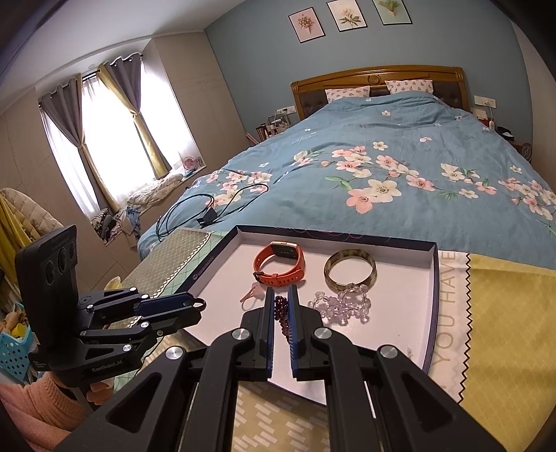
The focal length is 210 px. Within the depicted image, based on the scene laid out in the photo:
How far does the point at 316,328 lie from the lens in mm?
86

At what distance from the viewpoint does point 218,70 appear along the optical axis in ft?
6.938

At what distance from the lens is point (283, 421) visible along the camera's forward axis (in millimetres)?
136

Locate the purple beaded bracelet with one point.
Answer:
(282, 313)

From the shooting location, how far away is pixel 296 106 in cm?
201.7

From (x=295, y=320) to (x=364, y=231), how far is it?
14.06 inches

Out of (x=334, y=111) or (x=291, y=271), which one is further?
(x=334, y=111)

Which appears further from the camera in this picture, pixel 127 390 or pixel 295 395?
pixel 295 395

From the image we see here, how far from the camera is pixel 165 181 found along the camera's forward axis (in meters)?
2.028

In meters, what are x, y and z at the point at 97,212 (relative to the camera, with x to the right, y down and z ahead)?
(-1.867, -0.290, 1.595)

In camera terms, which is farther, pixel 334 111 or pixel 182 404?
pixel 334 111

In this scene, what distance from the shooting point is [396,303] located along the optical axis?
0.191 meters

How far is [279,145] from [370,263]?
108.8 cm

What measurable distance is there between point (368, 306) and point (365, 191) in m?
0.350

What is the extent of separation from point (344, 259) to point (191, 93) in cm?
269.7

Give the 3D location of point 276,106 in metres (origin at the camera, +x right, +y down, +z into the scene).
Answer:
(-0.033, -1.629, 2.237)

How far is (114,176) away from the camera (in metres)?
1.778

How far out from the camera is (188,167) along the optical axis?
2.373 metres
